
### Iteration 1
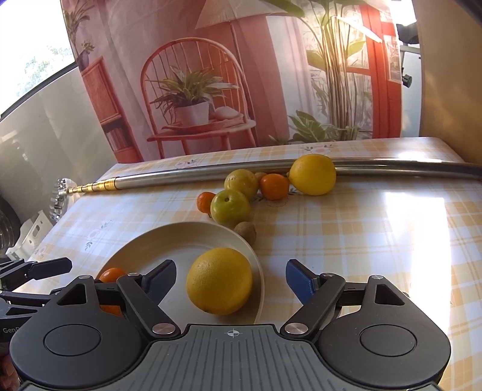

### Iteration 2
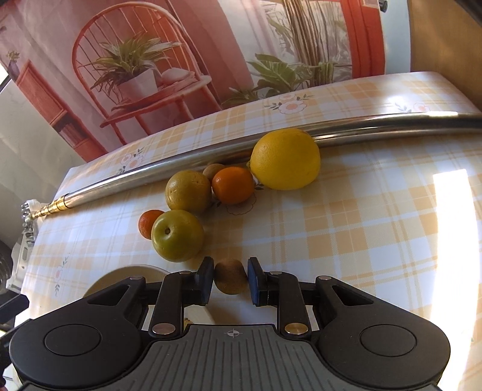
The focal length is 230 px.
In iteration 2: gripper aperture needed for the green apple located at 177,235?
0.047 m
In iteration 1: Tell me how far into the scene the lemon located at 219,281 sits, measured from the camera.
0.165 m
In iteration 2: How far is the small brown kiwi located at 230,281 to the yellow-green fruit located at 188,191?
0.103 m
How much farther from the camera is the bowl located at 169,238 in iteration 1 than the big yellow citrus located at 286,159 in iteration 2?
0.097 m
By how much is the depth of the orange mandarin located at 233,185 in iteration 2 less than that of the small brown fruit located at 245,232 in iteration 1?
0.038 m
